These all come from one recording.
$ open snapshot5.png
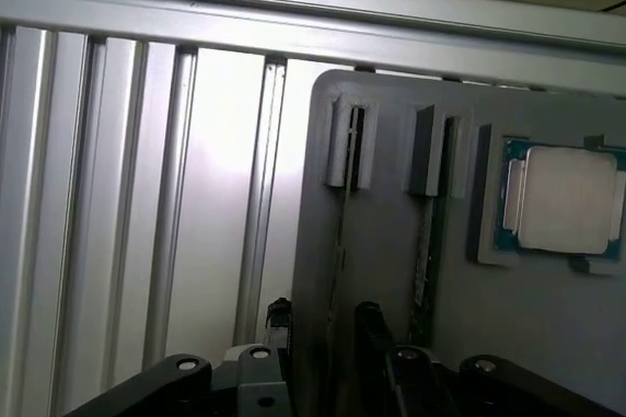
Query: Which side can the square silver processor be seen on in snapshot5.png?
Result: right
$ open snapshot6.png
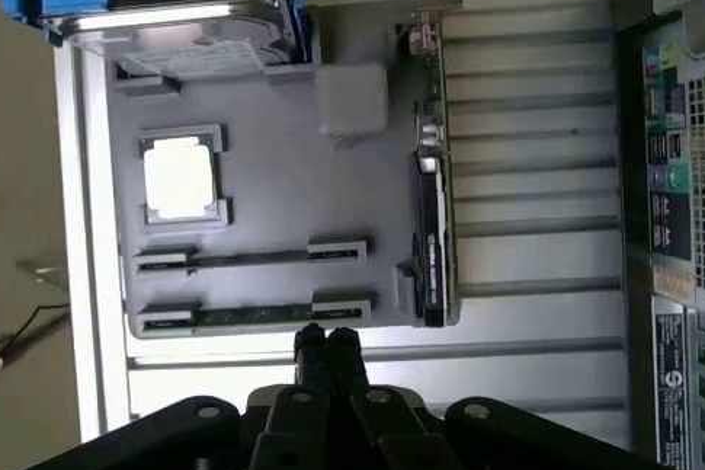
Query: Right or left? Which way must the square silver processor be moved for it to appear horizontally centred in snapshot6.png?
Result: right
